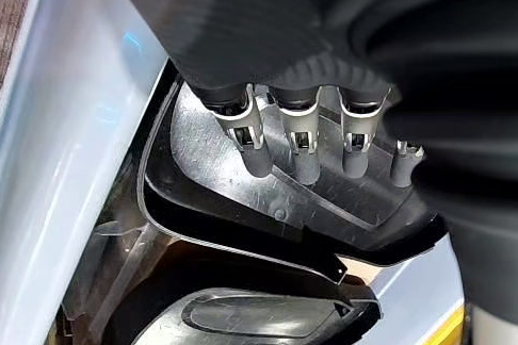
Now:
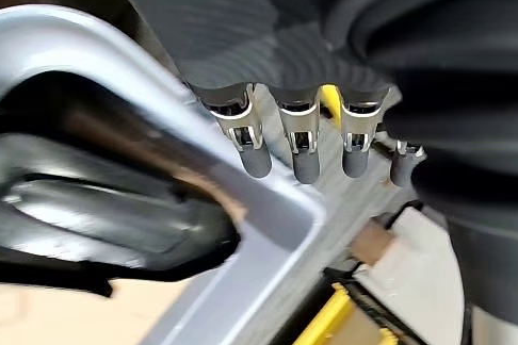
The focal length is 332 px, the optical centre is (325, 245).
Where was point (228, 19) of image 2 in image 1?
on the gripper
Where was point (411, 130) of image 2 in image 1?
on the gripper
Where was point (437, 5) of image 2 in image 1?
on the gripper
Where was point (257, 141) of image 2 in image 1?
on the gripper
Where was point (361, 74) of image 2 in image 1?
on the gripper
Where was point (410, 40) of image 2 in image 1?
on the gripper
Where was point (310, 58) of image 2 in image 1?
on the gripper
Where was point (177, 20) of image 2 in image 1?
on the gripper
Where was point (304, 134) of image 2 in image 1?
on the gripper
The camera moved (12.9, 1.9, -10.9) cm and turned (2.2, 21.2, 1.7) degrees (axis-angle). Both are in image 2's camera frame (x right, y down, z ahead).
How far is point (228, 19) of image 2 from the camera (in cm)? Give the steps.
In image 1: it moves with the camera, so can't triangulate
Depth by eye ≈ 6.8 cm
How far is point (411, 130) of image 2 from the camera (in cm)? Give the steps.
In image 1: it moves with the camera, so can't triangulate
Depth by eye ≈ 6.2 cm
